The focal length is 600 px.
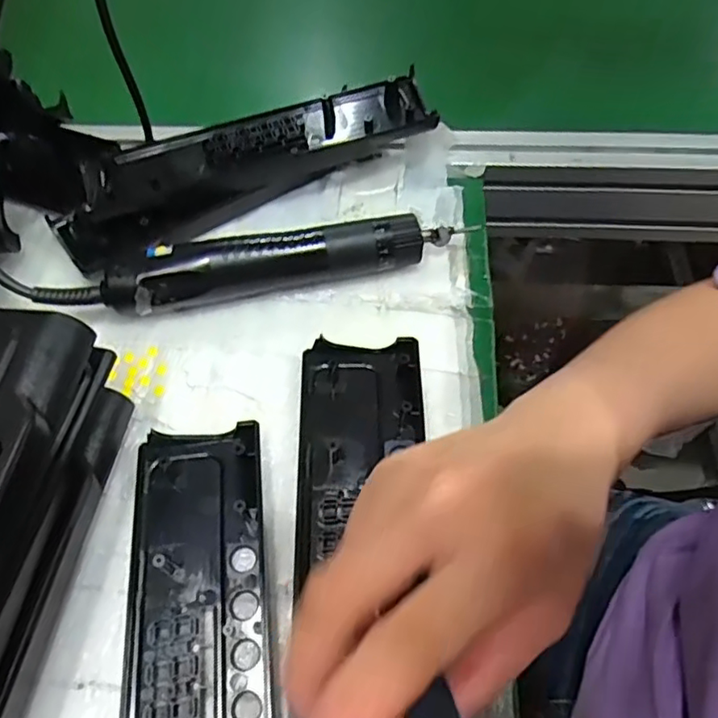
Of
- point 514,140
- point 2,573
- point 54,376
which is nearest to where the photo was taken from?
point 2,573

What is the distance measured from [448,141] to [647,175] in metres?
0.154

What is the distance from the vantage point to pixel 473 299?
1.305 ft

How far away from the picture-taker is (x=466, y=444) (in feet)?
0.715

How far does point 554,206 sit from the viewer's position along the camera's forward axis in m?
0.497

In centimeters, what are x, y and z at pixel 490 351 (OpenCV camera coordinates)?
(8.3, -0.5, 38.2)

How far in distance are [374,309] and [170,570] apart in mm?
194

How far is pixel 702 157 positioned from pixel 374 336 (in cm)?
29.6

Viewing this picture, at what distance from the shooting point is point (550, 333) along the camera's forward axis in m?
1.053

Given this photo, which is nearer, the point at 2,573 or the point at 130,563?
the point at 2,573

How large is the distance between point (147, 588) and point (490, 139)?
0.392 meters

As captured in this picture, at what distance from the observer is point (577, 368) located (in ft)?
0.931

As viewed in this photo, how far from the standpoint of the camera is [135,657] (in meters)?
0.281

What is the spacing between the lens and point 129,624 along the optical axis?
290 mm

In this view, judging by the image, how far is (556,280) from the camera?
1.112 metres

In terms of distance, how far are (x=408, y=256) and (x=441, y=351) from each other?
0.066m

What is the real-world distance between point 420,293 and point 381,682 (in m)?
0.277

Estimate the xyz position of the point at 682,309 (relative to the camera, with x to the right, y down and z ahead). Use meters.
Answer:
(0.178, -0.027, 0.332)

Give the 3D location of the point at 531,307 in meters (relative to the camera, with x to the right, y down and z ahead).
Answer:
(0.298, -0.089, 1.046)

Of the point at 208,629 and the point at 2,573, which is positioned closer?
the point at 2,573

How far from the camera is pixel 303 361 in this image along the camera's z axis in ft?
1.177

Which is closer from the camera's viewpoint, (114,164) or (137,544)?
(137,544)

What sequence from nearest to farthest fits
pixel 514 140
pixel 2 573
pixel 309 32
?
pixel 2 573 → pixel 514 140 → pixel 309 32
